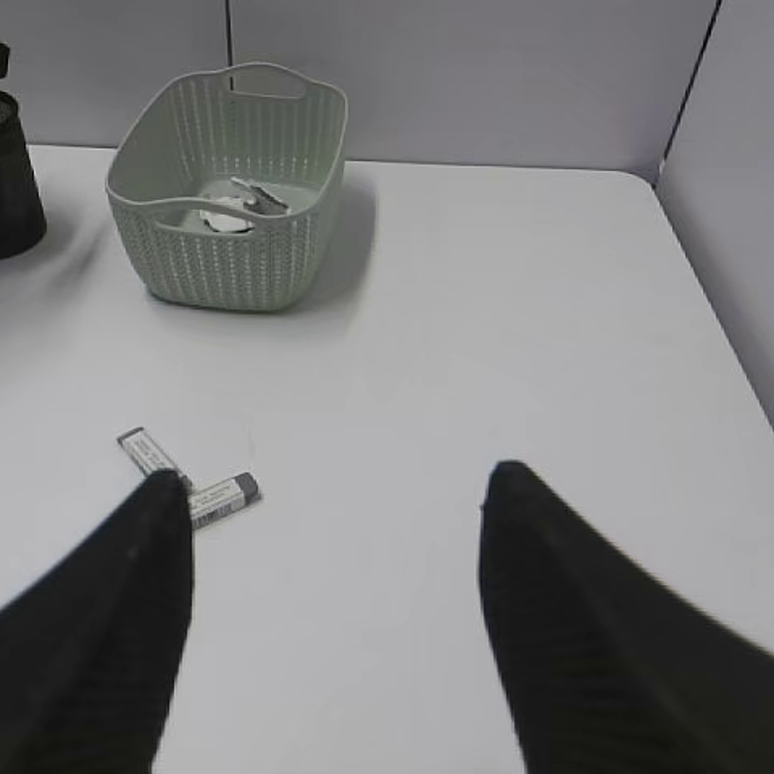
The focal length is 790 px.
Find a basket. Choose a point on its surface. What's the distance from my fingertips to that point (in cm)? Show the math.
Where the fingertips would meet: at (340, 523), depth: about 12.1 cm
Basket: at (207, 133), depth: about 66.2 cm
Forward = object depth - fingertip depth = 66.2 - 12.1 = 54.1 cm
Right of the fingertips: about -11.7 cm
Down from the fingertips: about -21.2 cm
Total distance = sqrt(forward^2 + right^2 + down^2) = sqrt(54.1^2 + (-11.7)^2 + (-21.2)^2) = 59.3 cm
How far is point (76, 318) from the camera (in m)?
0.552
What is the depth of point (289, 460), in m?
0.465
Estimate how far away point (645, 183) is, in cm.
72.1
